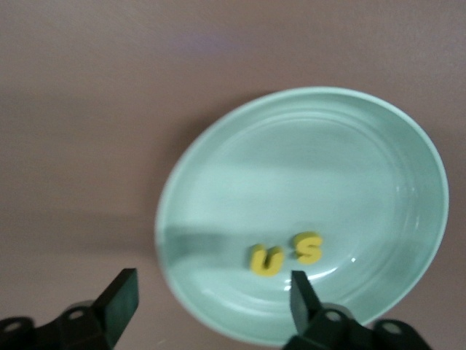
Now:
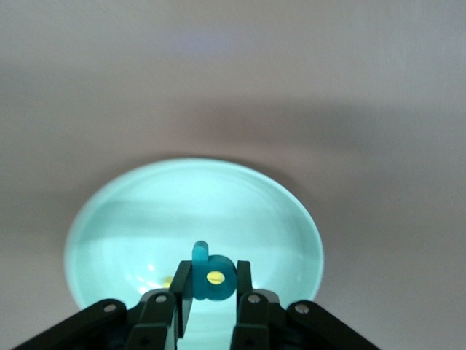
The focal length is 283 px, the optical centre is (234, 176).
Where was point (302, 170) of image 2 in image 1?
[419, 114]
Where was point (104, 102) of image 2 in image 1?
[209, 27]
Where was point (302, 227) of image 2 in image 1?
[423, 177]
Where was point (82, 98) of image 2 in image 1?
[185, 21]
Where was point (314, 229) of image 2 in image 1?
[441, 177]
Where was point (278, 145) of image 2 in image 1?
[397, 83]
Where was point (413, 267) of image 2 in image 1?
out of view
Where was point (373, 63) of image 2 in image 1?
out of view
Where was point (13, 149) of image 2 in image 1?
[99, 84]
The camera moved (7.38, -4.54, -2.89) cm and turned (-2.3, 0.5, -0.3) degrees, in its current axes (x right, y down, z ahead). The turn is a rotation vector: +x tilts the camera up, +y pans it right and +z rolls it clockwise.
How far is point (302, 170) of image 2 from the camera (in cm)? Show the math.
Same point in image 1: (419, 114)
Lens distortion: small
Without the rotation = (419, 114) rotated by (2.3, -0.5, 0.3) degrees = (418, 103)
Parallax in x = 418 − 302 = 116 px
Pixels from centre = 418 − 234 = 184 px
Depth = (focal length × move right − pixels from centre × move ahead) ÷ parallax = (283 × 7.38 − 184 × (-2.89)) ÷ 116 = (2088.54 − (-531.76)) ÷ 116 = 2620.3 ÷ 116 = 22.6 cm
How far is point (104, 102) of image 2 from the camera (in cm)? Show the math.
Same point in image 1: (209, 27)
Lens distortion: small
Without the rotation = (209, 27) rotated by (2.3, -0.5, 0.3) degrees = (207, 12)
Parallax in x = 207 − 104 = 103 px
Pixels from centre = 207 − 234 = -27 px
Depth = (focal length × move right − pixels from centre × move ahead) ÷ parallax = (283 × 7.38 − (-27) × (-2.89)) ÷ 103 = (2088.54 − 78.03) ÷ 103 = 2010.51 ÷ 103 = 19.5 cm
